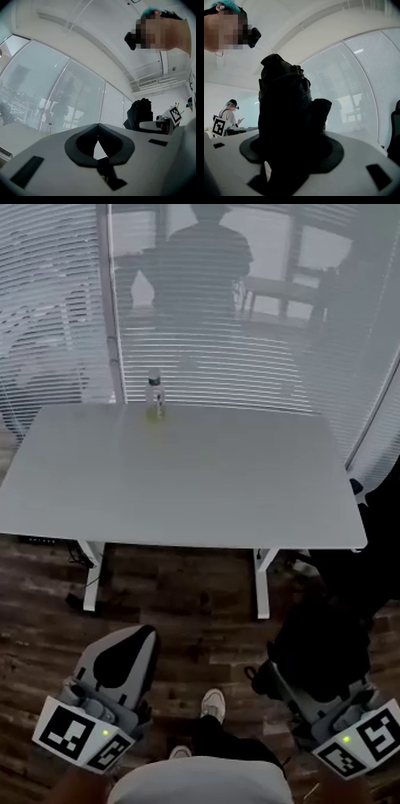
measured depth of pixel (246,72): 1.765 m
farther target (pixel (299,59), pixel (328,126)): pixel (299,59)
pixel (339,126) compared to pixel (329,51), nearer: pixel (339,126)
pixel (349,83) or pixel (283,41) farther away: pixel (283,41)
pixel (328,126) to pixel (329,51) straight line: 1.386 m
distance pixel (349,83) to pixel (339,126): 0.702 m
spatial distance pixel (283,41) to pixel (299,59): 1.050 m
